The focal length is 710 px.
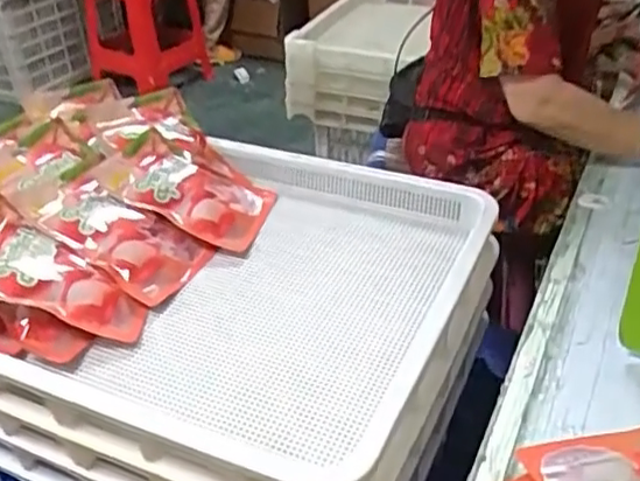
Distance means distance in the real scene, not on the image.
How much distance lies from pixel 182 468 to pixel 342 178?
461 mm

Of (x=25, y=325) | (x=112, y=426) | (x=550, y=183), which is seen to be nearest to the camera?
(x=112, y=426)

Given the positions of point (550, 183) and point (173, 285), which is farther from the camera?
point (550, 183)

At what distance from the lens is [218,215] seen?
0.905 metres

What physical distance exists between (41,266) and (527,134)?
68.0 centimetres

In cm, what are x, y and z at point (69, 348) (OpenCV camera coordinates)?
(-26.7, 11.5, 76.1)

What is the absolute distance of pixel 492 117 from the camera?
1.095m

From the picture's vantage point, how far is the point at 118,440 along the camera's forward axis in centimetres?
67.8

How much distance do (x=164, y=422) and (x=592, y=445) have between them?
0.364 metres

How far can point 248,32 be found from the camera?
265.3cm

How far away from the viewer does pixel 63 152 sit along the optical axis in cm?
92.6

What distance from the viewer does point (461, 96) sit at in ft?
3.533

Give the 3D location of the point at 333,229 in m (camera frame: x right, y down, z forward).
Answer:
(0.019, -0.015, 0.938)

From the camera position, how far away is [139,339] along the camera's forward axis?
2.568 ft

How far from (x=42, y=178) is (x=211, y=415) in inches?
15.24

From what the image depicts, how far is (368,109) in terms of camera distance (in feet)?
4.850

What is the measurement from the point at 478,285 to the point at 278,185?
1.140 ft

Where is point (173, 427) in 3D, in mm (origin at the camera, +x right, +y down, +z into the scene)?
(-128, 163, 621)

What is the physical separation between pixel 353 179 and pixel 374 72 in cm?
51.3

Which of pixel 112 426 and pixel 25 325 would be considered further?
pixel 25 325

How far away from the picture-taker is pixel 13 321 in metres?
0.748

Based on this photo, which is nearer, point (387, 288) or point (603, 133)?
point (387, 288)

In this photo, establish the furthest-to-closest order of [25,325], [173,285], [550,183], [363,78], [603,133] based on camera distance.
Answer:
[363,78] > [550,183] > [603,133] > [173,285] > [25,325]
